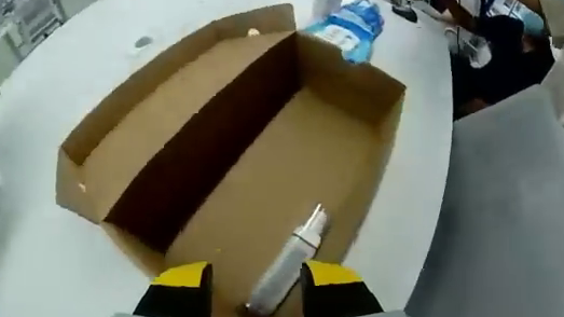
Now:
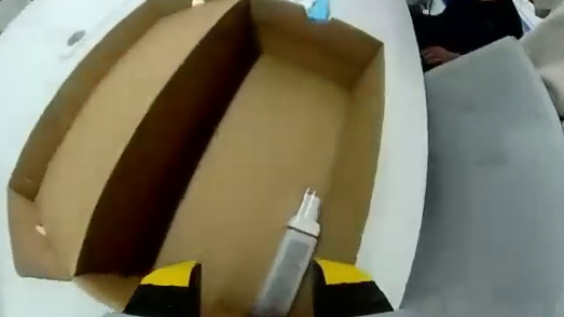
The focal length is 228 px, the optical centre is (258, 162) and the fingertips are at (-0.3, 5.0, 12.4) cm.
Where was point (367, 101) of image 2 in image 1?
[384, 137]
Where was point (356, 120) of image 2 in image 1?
[372, 152]
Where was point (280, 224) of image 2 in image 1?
[288, 233]
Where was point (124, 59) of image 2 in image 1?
[184, 71]
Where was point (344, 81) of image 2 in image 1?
[370, 118]
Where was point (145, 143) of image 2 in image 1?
[182, 146]
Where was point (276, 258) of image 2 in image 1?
[277, 259]
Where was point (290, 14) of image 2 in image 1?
[330, 55]
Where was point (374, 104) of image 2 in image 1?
[388, 139]
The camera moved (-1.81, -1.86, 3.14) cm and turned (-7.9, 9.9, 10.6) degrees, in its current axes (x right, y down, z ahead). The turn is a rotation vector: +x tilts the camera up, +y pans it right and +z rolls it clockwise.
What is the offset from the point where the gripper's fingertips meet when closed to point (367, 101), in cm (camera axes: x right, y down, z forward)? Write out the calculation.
In image 1: (384, 137)
Lens distortion: too large to triangulate
Depth ≈ 19.5 cm
Right of the camera ≈ 10.4 cm
Down from the camera ≈ -5.8 cm
Offset = (right, down, depth) − fingertips = (10.4, -5.8, 19.5) − (-0.3, 5.0, 12.4) = (10.7, -10.8, 7.1) cm
Between the fingers? no
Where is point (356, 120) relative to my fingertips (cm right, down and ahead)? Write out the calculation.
In image 1: (372, 152)
Lens distortion: too large to triangulate
Depth ≈ 21.0 cm
Right of the camera ≈ 9.8 cm
Down from the camera ≈ -4.2 cm
Offset = (right, down, depth) − fingertips = (9.8, -4.2, 21.0) − (-0.3, 5.0, 12.4) = (10.1, -9.2, 8.6) cm
Between the fingers? no
